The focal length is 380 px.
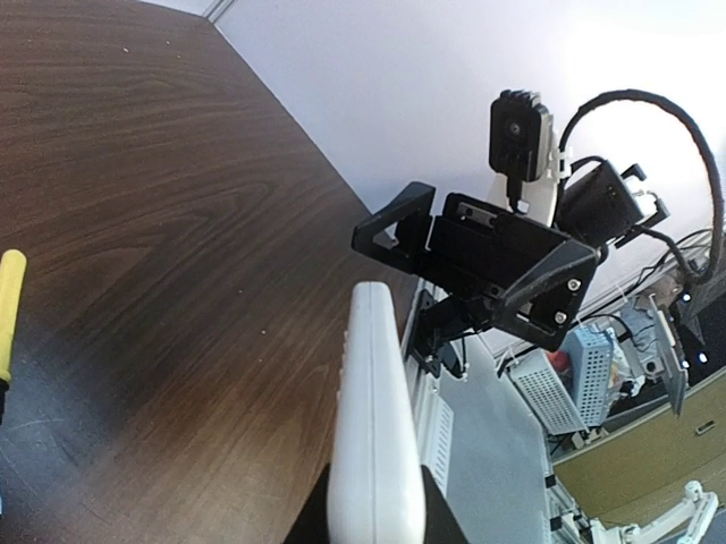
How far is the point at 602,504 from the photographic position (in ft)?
6.992

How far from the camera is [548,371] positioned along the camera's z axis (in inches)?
32.78

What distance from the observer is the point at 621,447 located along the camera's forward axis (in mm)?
2342

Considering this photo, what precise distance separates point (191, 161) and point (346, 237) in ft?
0.871

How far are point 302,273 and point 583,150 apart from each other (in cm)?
56.7

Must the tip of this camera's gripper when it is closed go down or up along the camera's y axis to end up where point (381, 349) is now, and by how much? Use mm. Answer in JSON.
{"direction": "up", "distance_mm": 36}

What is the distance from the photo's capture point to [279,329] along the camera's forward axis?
346 millimetres

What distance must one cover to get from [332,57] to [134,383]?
2.219 ft

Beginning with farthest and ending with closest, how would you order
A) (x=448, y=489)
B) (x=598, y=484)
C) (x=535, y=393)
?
(x=598, y=484)
(x=535, y=393)
(x=448, y=489)

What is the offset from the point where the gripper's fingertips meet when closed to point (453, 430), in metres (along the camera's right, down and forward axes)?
(0.111, 0.152, 0.407)

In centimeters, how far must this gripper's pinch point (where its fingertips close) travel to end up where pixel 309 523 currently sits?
3.2

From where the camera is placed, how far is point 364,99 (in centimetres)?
67.1

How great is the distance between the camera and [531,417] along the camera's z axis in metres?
0.865

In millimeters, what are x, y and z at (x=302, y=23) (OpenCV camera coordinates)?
(-141, -520, 633)

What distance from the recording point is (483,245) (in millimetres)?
254

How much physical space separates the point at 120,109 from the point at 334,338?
336 mm

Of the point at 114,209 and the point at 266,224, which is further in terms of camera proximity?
the point at 266,224

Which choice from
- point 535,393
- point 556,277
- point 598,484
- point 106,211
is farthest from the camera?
point 598,484

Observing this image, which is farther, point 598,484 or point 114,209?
point 598,484

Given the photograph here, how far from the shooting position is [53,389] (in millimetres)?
156

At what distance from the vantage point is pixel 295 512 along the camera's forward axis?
0.792 feet

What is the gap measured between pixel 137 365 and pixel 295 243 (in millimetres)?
264

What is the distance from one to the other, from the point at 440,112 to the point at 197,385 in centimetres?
61.9

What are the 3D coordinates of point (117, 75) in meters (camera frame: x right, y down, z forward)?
(-0.288, -0.235, 0.320)

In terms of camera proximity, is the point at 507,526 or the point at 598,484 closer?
the point at 507,526

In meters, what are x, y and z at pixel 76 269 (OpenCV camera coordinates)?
(-0.199, -0.010, 0.203)

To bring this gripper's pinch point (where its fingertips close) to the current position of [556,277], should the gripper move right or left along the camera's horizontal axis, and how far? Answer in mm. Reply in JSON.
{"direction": "right", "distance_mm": 92}
